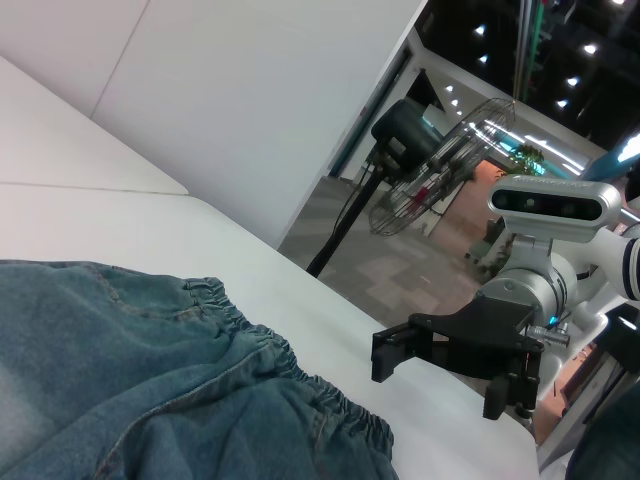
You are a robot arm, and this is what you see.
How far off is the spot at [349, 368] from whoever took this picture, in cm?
Depth: 62.3 cm.
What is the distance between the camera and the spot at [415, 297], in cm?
That's 413.5 cm.
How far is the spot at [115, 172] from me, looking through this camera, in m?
Depth: 0.780 m.
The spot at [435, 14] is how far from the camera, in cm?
I'd say 596.3 cm.
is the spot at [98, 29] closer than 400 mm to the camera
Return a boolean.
False
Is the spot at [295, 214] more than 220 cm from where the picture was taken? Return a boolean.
False
